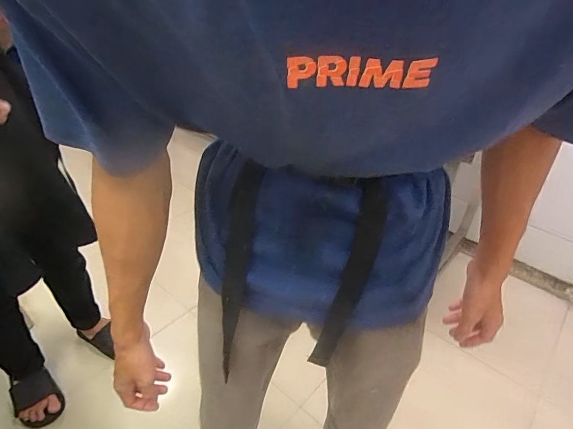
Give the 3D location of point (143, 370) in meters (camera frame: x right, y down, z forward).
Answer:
(-0.220, 0.240, 0.569)

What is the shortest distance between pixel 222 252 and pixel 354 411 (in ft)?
1.464

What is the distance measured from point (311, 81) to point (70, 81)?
182 millimetres

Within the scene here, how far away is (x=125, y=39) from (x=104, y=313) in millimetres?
1464

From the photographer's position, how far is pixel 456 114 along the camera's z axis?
0.288 meters

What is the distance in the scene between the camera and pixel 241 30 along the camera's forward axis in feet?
0.754

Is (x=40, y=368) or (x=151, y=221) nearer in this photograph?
(x=151, y=221)

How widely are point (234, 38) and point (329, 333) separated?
1.401ft

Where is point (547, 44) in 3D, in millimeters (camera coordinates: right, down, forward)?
(168, -109, 240)

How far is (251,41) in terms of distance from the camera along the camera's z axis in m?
0.234

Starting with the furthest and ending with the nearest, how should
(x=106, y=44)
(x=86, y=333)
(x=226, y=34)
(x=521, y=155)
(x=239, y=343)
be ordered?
1. (x=86, y=333)
2. (x=239, y=343)
3. (x=521, y=155)
4. (x=106, y=44)
5. (x=226, y=34)

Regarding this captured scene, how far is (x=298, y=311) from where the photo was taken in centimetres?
53.4

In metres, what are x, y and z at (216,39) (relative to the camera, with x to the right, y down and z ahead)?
(-0.045, -0.112, 0.241)

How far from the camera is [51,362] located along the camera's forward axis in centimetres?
133.1

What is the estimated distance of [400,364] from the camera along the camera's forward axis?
0.584m

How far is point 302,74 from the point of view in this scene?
0.251 meters

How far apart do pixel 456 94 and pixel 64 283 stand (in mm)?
1410

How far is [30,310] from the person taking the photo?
126.4 centimetres

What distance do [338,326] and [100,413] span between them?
4.096 ft

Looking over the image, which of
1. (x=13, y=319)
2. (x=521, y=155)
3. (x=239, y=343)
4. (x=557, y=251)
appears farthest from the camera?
(x=557, y=251)

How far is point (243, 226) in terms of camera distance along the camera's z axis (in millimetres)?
487

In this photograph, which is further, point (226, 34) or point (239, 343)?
point (239, 343)

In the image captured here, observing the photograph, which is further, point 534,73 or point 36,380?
point 36,380
